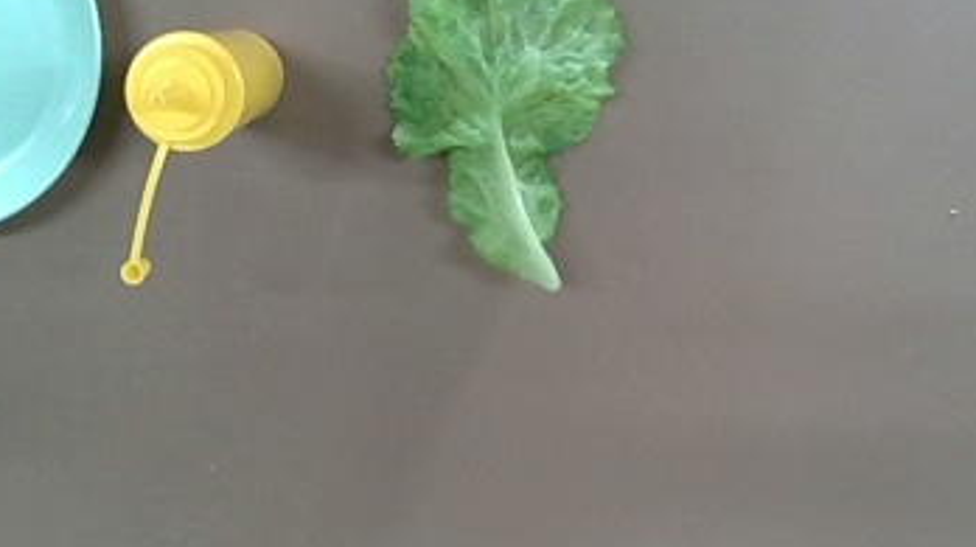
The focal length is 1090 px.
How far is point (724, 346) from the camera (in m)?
0.593
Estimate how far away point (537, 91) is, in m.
0.552
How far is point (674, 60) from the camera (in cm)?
56.2
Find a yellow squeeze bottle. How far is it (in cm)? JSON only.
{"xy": [197, 82], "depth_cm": 42.1}
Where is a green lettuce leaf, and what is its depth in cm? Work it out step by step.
Position in the image: (509, 51)
Endpoints: (388, 78), (588, 134)
Apparent span = √((588 - 388)² + (134 - 78)²) = 208 px
Physical span ≈ 10.8 cm
Depth = focal length · physical span / apparent span = 1090 · 10.8 / 208 = 56.6 cm
